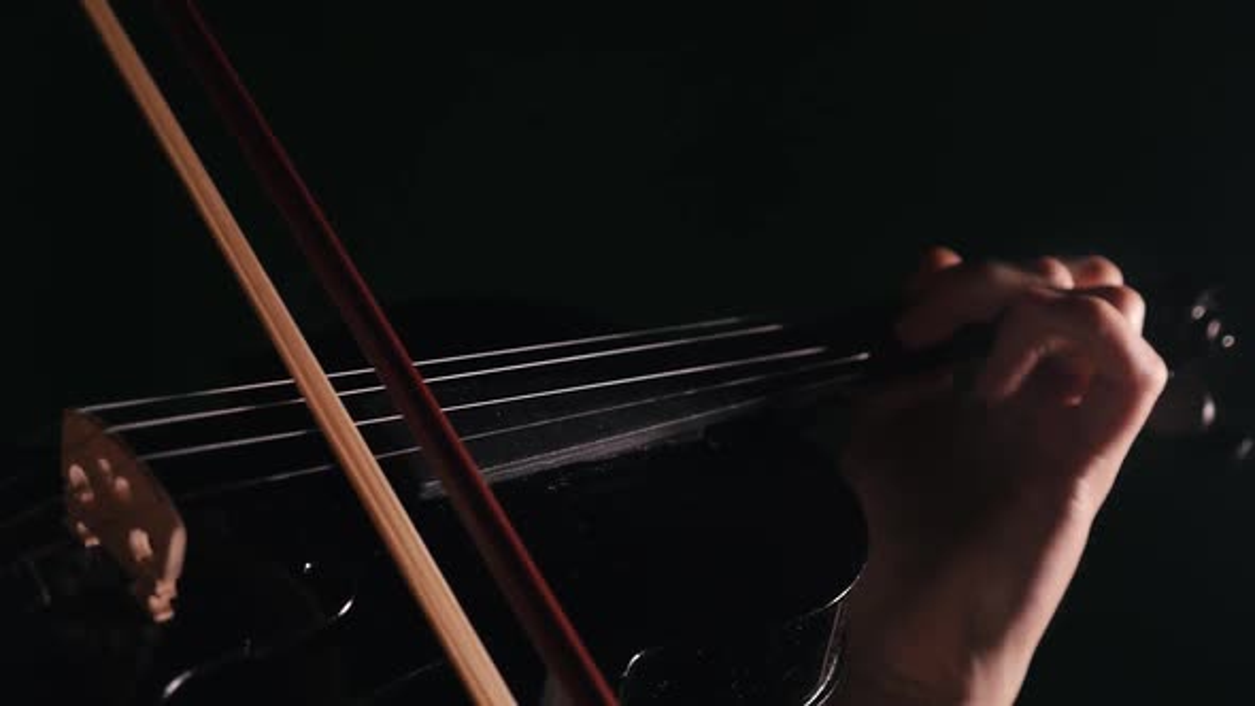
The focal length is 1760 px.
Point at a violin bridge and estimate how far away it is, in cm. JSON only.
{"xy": [122, 511], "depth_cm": 30.6}
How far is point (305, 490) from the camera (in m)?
0.350
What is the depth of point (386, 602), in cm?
34.3
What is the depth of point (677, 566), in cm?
39.6
